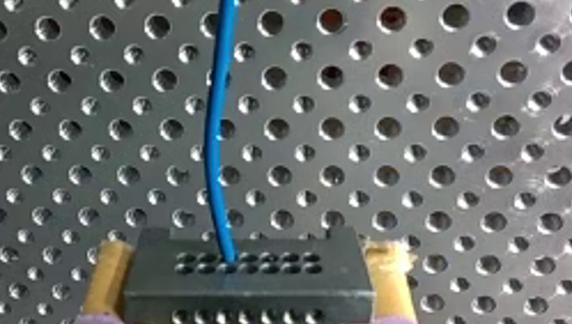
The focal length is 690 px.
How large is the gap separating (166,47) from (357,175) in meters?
0.085

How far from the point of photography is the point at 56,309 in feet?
1.003

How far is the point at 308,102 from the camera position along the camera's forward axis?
0.833ft

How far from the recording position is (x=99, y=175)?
27.0 cm

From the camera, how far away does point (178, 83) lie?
24.9 cm

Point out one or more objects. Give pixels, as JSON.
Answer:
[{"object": "black connector", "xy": [246, 295]}]

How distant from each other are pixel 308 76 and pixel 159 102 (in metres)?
0.056

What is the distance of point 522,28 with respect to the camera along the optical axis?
232 millimetres

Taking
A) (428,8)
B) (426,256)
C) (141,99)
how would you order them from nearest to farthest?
(428,8), (141,99), (426,256)

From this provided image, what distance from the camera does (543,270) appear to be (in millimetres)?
280

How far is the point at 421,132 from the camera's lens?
252mm

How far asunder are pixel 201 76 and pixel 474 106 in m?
0.097

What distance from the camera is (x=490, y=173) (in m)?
0.261

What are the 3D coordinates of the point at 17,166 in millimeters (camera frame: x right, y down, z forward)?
(-107, 2, 270)

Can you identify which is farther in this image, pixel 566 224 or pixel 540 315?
pixel 540 315

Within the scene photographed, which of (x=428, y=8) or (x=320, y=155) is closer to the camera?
(x=428, y=8)

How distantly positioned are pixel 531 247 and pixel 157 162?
148 millimetres

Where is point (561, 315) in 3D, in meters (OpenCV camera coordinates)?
(0.111, 0.062, 0.288)
